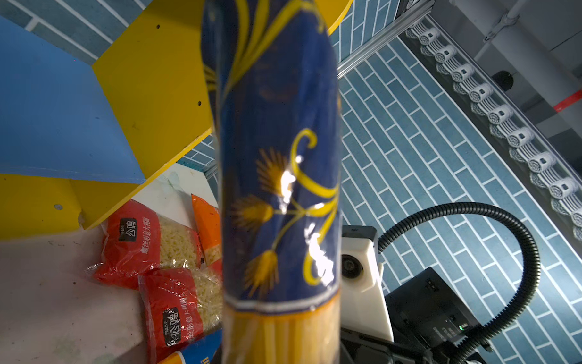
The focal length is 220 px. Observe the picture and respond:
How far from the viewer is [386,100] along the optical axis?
768mm

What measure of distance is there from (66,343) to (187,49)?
389 millimetres

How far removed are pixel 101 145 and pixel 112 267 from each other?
168 millimetres

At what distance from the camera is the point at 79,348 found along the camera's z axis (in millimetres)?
241

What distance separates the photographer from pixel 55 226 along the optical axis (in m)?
0.28

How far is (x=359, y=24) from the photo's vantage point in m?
0.70

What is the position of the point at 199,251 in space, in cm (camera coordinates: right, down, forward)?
(-22.0, 15.7, 49.1)

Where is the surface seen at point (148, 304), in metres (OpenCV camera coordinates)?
(-0.229, 0.183, 0.317)

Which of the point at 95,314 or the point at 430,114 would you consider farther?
the point at 430,114

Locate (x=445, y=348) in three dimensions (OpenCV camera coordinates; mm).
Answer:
(126, 127, 173)

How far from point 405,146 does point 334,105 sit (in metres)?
0.75

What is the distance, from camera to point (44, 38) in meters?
0.34

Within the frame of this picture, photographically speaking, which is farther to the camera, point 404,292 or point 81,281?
point 81,281

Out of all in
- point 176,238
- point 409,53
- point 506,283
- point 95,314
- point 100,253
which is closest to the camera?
point 95,314

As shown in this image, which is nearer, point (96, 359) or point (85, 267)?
point (96, 359)

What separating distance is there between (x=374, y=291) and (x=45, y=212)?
1.414 feet

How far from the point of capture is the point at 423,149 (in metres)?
0.71

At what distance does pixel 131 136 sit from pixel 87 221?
151 mm

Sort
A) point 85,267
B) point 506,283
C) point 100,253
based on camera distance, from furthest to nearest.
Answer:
point 506,283 > point 100,253 > point 85,267

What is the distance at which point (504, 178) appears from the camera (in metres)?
0.65

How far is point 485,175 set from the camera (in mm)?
659

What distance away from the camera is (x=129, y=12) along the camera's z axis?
1.221ft

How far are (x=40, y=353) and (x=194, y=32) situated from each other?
0.41 m
